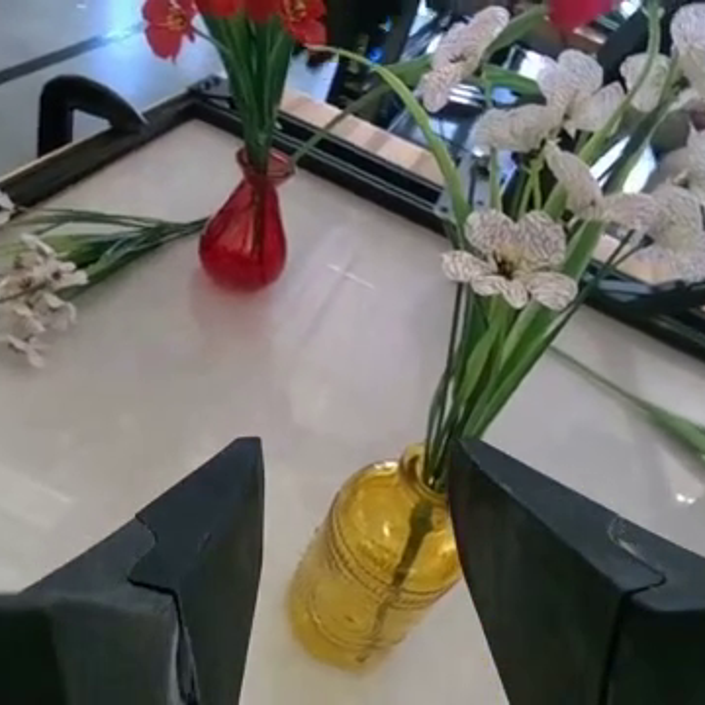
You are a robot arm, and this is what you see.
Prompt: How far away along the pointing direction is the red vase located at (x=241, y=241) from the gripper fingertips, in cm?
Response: 38.4 cm

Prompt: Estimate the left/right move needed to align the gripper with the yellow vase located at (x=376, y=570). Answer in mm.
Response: 23 mm right

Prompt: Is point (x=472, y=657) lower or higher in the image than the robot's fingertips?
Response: lower

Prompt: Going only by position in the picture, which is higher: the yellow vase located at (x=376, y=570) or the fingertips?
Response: the fingertips

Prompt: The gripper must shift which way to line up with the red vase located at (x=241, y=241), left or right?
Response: left

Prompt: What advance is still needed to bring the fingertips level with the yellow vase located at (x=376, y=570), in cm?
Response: 12.3 cm

